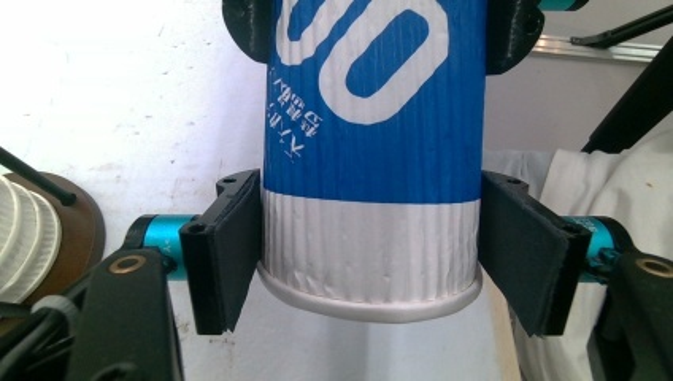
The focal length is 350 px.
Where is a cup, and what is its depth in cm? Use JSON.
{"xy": [373, 159], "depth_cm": 7.6}
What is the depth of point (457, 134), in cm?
7.8
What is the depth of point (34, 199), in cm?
18.6
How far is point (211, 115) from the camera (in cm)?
24.8
